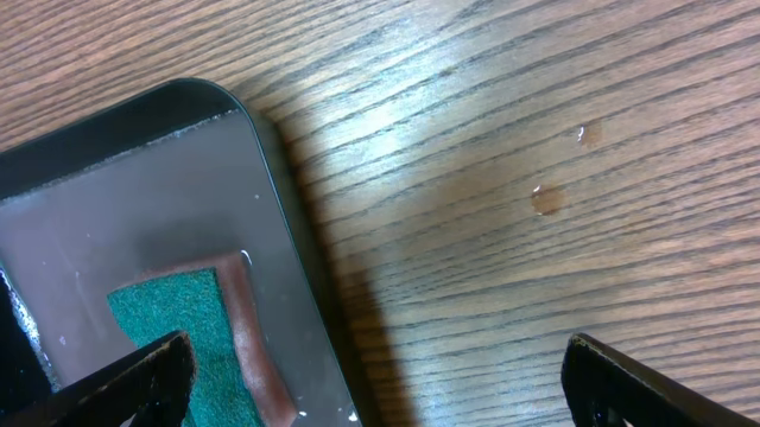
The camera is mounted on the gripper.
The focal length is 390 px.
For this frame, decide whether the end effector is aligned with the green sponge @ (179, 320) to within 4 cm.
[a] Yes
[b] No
b
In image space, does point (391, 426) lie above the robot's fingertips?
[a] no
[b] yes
a
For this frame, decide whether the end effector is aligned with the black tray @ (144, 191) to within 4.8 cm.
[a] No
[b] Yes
a
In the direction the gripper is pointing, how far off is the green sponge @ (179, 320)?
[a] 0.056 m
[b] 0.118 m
a
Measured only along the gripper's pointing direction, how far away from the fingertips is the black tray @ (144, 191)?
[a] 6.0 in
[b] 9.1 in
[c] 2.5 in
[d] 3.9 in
d
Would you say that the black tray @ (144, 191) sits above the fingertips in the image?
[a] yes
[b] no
a
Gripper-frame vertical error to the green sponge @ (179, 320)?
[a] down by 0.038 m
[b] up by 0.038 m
a
